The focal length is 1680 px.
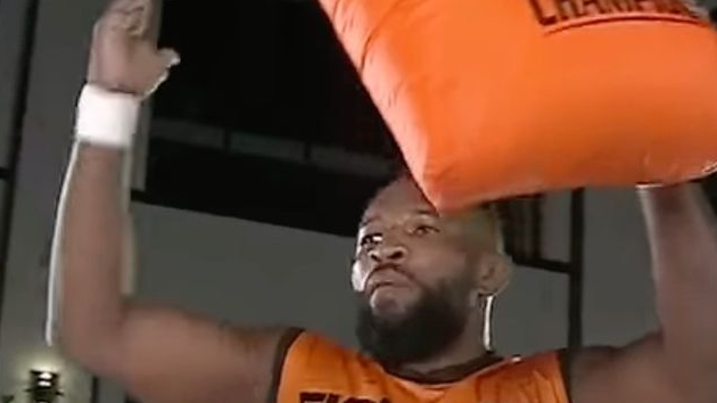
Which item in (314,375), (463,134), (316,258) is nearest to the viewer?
(463,134)

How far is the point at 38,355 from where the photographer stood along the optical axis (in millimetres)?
8190

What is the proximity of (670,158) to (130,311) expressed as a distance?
0.54 meters

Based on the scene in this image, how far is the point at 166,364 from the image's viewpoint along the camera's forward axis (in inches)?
62.8

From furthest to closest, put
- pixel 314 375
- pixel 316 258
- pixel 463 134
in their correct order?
pixel 316 258
pixel 314 375
pixel 463 134

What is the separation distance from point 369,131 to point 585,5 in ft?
26.5

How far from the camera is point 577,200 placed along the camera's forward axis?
9939mm

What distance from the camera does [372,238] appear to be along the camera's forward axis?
5.50ft

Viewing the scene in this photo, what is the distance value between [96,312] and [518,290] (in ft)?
25.9

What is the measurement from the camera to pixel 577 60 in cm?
134

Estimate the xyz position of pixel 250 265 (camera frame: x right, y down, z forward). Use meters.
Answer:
(-0.56, 0.34, 8.84)

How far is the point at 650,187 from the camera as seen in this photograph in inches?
57.9

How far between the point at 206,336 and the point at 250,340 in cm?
4

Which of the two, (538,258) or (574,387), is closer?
(574,387)

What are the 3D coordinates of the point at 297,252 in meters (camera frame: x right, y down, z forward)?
(-0.32, 0.27, 8.96)

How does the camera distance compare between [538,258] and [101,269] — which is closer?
[101,269]

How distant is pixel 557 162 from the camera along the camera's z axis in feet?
4.44

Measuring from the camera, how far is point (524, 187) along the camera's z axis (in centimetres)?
138

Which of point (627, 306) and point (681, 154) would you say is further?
point (627, 306)

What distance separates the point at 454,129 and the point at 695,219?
0.27 metres

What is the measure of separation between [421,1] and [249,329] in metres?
0.41

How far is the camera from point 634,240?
385 inches

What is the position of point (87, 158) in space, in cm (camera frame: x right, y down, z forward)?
(-25, -4, 156)
